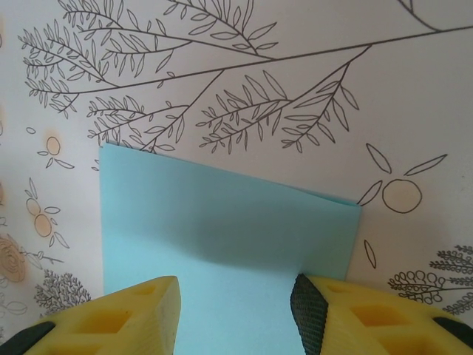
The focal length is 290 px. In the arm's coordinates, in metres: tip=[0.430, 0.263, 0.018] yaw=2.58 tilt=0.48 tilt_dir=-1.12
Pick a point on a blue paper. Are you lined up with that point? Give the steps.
Blue paper: at (237, 236)
Where the gripper would land: (248, 278)
Offset right in the picture ~ -0.005 m
Offset up in the picture ~ 0.015 m
Picture right, in the arm's axes = (cos(yaw), sin(yaw)) = (cos(2.58), sin(2.58)) = (-0.846, 0.533)
Picture up, in the arm's axes = (-sin(yaw), cos(yaw)) = (-0.533, -0.846)
Move = offset right * picture right + offset up * picture up = -0.005 * (-0.846, 0.533) + 0.015 * (-0.533, -0.846) = (-0.004, -0.015) m
New position = tip + move = (0.430, 0.263) + (-0.004, -0.015) = (0.426, 0.248) m
Length of the move = sqrt((-0.004)**2 + (-0.015)**2) = 0.016 m
Lined up (within 0.02 m)? 0.016 < 0.02, so yes
